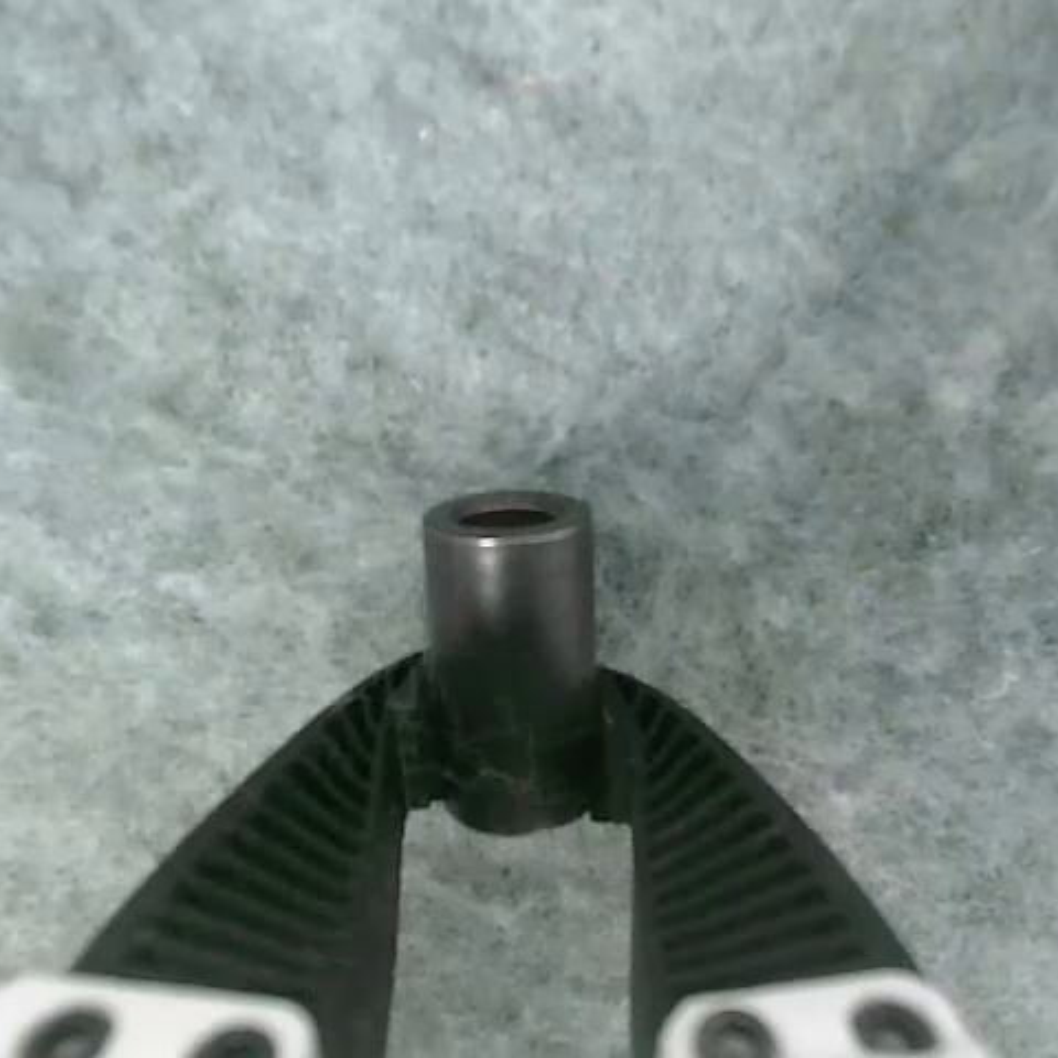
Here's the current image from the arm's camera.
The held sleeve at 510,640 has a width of 2 cm.
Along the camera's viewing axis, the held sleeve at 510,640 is 10 cm out.
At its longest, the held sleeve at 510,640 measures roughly 4 cm.
